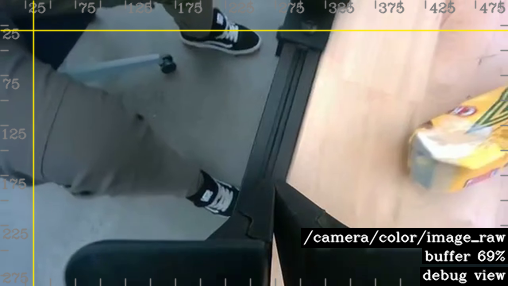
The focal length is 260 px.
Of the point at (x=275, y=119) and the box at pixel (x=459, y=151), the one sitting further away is the point at (x=275, y=119).
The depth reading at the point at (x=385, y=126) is 13.1 centimetres.
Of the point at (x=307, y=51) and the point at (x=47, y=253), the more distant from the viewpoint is the point at (x=47, y=253).
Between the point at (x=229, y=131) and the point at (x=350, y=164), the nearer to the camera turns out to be the point at (x=350, y=164).
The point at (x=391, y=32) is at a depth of 13.9 centimetres.
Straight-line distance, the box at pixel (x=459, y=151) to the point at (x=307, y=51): 8.0 centimetres.
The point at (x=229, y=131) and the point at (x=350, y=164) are 83.2 centimetres apart.
